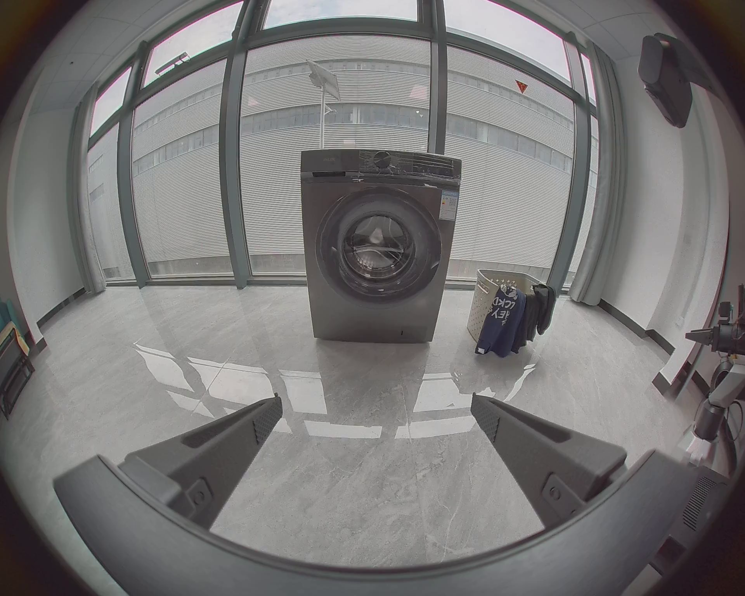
the washing machine at (378, 212) width, estimated: 58.4cm
deeper object, the washing machine at (378, 212) vs the basket at (516, 280): the basket
camera depth of the blue garment at (505, 313): 81.1cm
